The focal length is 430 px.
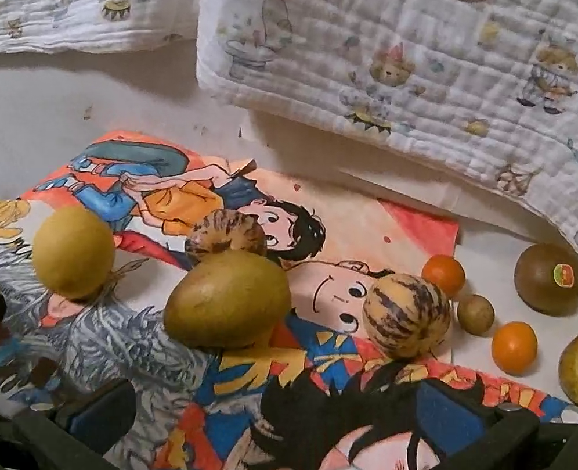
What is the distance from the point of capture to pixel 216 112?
40.5 cm

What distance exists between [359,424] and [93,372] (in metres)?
0.151

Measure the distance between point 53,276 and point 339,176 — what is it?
255 mm

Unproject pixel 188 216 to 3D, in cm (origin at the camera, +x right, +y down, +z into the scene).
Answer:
(-8.3, -1.6, 35.5)

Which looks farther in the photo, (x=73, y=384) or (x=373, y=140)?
(x=373, y=140)

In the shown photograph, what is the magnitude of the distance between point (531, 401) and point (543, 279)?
0.108 metres

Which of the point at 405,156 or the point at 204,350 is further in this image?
the point at 405,156

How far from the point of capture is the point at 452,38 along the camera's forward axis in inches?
11.04

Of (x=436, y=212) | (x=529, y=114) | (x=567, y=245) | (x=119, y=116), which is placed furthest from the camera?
(x=119, y=116)

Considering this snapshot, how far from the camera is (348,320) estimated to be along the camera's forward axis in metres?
0.286

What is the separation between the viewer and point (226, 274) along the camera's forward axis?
23.3cm

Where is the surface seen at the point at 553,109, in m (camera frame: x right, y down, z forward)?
(0.200, -0.100, 0.276)

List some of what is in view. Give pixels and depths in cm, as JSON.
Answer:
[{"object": "round yellow fruit", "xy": [72, 261], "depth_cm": 24.2}, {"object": "small brown fruit", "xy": [474, 314], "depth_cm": 28.4}, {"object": "kiwi", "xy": [547, 277], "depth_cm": 30.4}, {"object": "olive-green fruit", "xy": [228, 297], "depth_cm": 22.8}]

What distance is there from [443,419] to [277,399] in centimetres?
13.7

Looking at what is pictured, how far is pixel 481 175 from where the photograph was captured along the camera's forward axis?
323mm

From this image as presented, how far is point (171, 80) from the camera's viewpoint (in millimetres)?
400

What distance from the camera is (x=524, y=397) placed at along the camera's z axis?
0.790 ft

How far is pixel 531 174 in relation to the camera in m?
0.306
